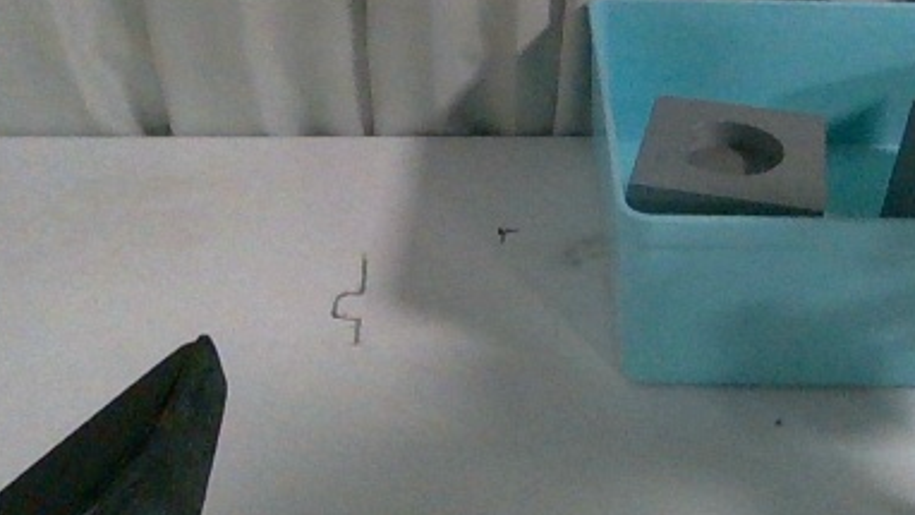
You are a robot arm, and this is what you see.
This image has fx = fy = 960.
Determine if the blue box at column 868, row 307 is positioned left of the end effector.
Answer:
nope
